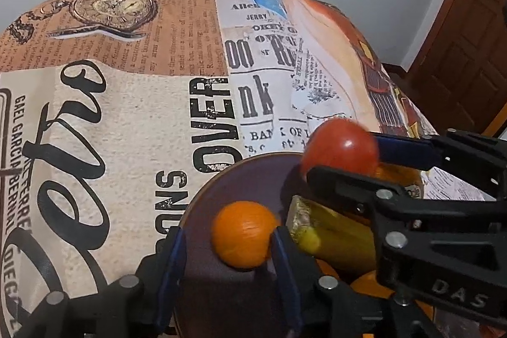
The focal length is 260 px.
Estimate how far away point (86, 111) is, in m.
0.19
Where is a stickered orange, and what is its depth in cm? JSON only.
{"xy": [242, 227], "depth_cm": 12.0}
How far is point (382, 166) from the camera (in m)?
0.15
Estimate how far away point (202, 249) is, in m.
0.14
